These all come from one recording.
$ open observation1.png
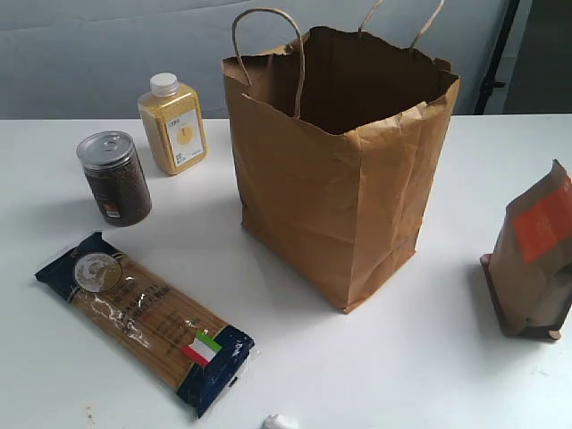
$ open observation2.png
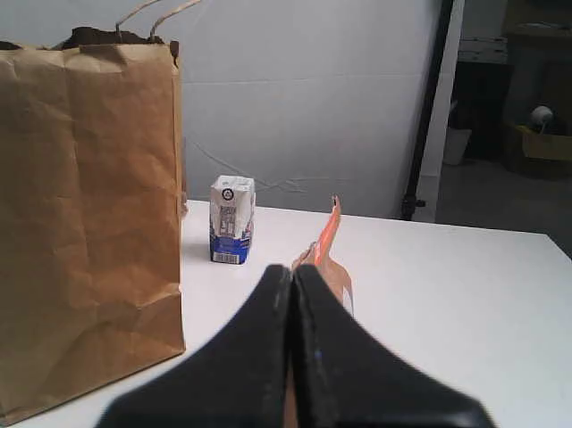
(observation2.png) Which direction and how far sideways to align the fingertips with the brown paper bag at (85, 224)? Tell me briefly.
Something like 0.132 meters to the left.

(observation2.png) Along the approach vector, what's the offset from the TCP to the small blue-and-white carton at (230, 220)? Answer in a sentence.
The small blue-and-white carton at (230, 220) is 0.367 meters ahead.

